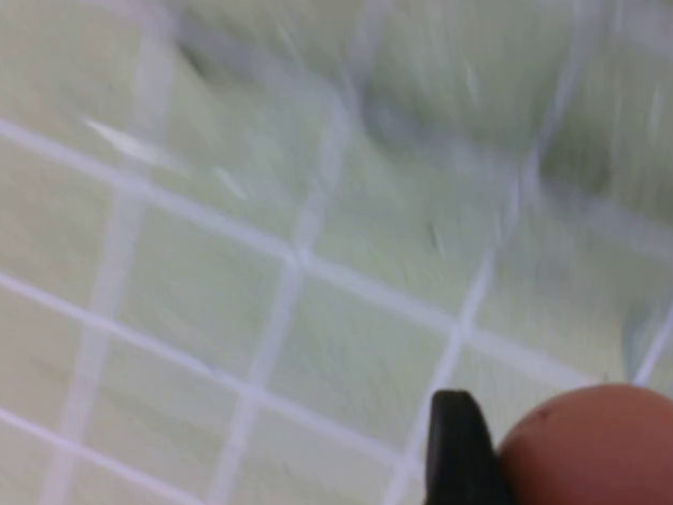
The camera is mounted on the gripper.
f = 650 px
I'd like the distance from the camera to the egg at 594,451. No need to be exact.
103mm.

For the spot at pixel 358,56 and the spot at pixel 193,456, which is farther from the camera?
The spot at pixel 193,456.

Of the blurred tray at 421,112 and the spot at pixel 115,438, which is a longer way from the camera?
The spot at pixel 115,438.

